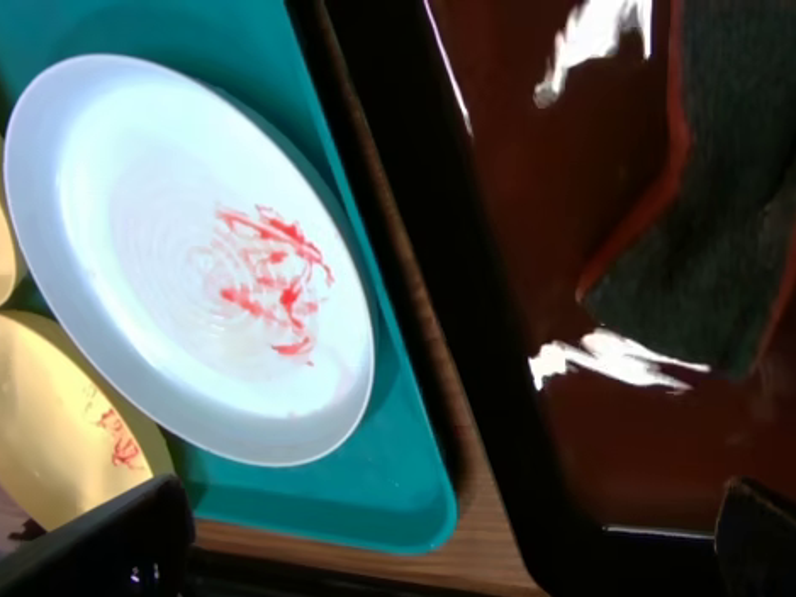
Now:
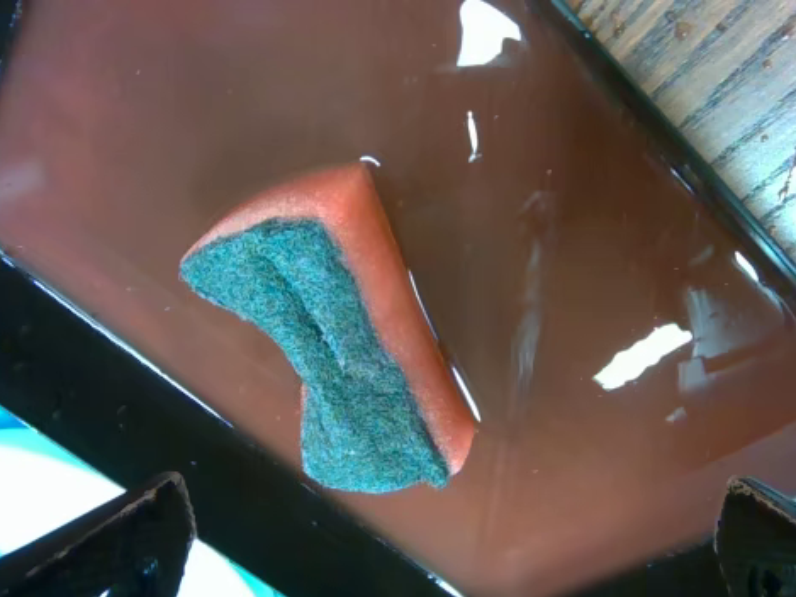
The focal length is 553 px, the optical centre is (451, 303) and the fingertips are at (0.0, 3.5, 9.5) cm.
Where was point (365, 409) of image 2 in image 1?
[745, 275]
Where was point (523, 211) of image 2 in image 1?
out of view
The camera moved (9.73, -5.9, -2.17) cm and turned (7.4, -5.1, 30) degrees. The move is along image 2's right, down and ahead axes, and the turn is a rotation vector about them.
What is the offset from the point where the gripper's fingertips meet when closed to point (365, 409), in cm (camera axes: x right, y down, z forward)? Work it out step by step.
Same point in image 1: (745, 275)
Lens distortion: small
Without the rotation = (745, 275) rotated by (-7.4, 5.1, -30) degrees = (766, 182)
Shift in x = 766 − 365 = 401 px
Pixels from centre = 766 − 451 = 315 px
Depth = (focal length × move right − pixels from centre × move ahead) / shift = (553 × 9.73 − 315 × (-2.17)) / 401 = (5380.69 − (-683.55)) / 401 = 6064.24 / 401 = 15.1 cm
Right of the camera = (x − centre x) × depth / focal length = (365 − 451) × 15.1 / 553 = -2.3 cm
Down from the camera = (y − centre y) × depth / focal length = (409 − 303) × 15.1 / 553 = 2.9 cm
From the fingertips = (right, down, depth) − fingertips = (-2.3, 2.9, 15.1) − (0.0, 3.5, 9.5) = (-2.3, -0.6, 5.6) cm
Would closing now pinch that exact spot? no
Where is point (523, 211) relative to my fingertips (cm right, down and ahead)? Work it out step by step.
Same point in image 1: out of view, so can't triangulate
Estimated depth ≈ 14.6 cm
Right of the camera = (x − centre x) × depth / focal length = (523 − 451) × 14.6 / 553 = 1.9 cm
Down from the camera = (y − centre y) × depth / focal length = (211 − 303) × 14.6 / 553 = -2.4 cm
From the fingertips = (right, down, depth) − fingertips = (1.9, -2.4, 14.6) − (0.0, 3.5, 9.5) = (1.9, -5.9, 5.1) cm
Would closing now pinch that exact spot? no
